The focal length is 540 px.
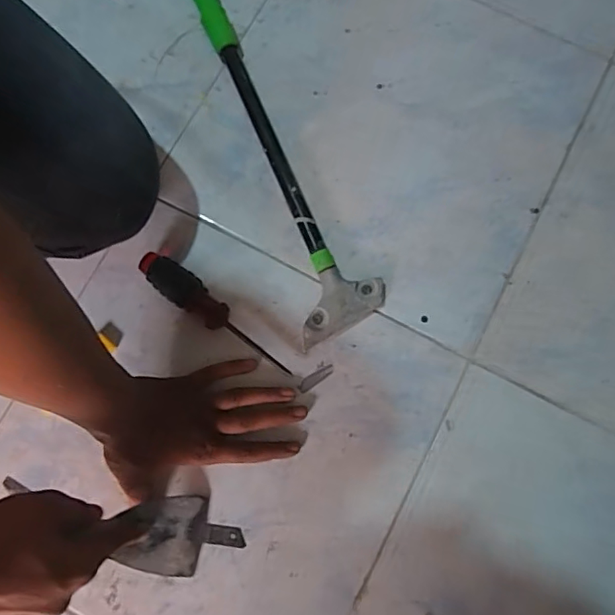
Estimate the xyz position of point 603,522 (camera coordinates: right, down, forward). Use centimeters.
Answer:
(28.8, 20.9, 52.6)

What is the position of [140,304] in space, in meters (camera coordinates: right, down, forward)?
(-0.174, -0.003, 0.564)

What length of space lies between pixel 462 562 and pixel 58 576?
1.169 ft

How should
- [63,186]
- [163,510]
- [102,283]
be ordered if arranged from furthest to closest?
[102,283]
[163,510]
[63,186]

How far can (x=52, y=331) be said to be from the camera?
32.3 cm

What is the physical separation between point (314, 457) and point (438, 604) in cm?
17.7

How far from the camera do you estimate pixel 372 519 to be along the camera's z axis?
0.525 meters

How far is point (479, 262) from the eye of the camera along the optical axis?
58.1 centimetres

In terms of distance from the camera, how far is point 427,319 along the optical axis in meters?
0.567

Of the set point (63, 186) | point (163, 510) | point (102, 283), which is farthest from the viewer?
point (102, 283)

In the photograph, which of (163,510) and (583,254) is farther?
(583,254)

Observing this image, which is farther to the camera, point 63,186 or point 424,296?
point 424,296

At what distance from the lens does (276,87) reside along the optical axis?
619 millimetres

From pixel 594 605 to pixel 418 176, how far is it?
1.498ft

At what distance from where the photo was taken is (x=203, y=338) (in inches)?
21.75

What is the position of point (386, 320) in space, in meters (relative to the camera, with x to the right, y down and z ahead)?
(0.083, 0.014, 0.567)

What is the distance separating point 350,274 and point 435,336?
11.1 cm

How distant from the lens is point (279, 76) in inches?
24.52

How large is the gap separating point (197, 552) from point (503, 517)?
299mm

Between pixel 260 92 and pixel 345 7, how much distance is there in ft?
0.498

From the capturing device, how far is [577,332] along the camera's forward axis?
561 millimetres

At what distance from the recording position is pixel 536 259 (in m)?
0.580
